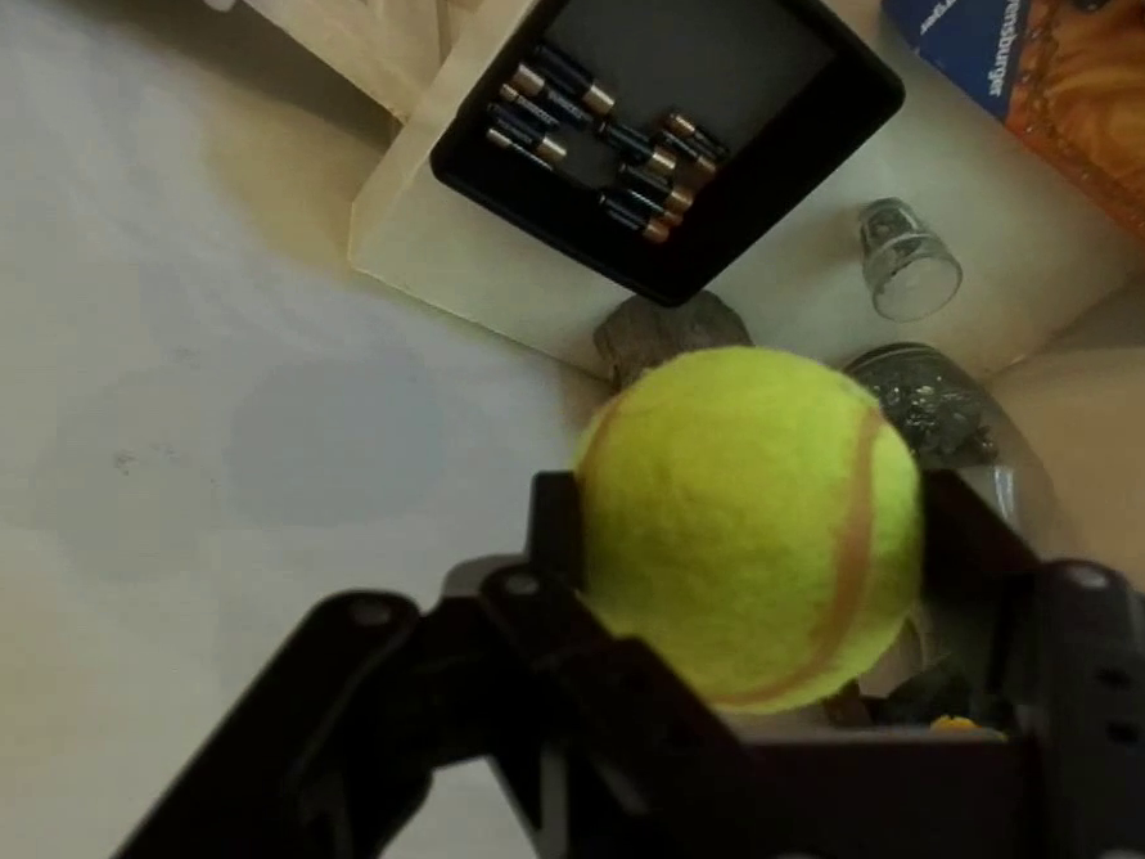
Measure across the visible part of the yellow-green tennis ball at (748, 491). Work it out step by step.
True size ≈ 6.2 cm
Edge pixels: (737, 349), (767, 711)
Size in pixels = √((767 - 737)² + (711 - 349)²) = 363 px
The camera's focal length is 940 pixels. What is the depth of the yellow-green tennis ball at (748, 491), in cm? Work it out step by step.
Distance = focal length · true size / size in pixels = 940 · 6.2 / 363 = 16.1 cm
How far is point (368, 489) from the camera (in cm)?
45.1
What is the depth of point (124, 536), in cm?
35.8
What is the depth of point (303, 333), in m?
0.489
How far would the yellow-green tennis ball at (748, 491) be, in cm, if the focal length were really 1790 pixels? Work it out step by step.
Distance = focal length · true size / size in pixels = 1790 · 6.2 / 363 = 30.6 cm
